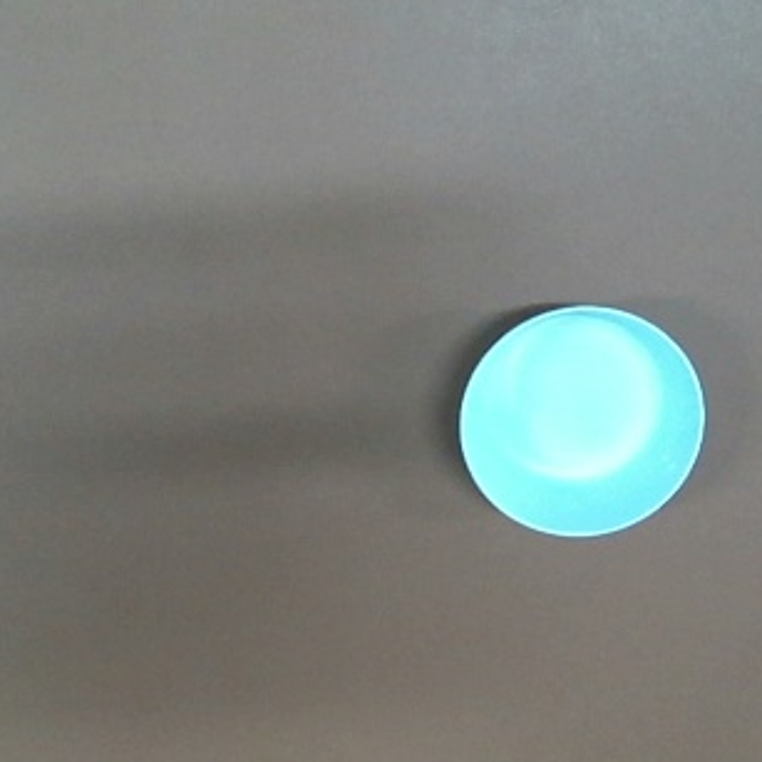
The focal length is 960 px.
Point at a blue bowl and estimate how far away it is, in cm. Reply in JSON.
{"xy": [579, 420], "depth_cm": 51.9}
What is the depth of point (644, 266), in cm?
49.2
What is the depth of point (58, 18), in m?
0.460
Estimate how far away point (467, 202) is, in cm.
48.4
